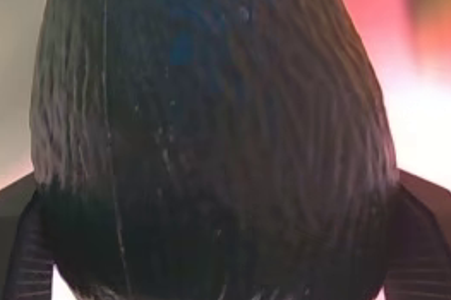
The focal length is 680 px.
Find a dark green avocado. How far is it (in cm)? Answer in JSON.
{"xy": [213, 151], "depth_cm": 9.6}
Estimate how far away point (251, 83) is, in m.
0.096
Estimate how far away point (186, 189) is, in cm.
9.7
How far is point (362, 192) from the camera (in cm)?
10.9
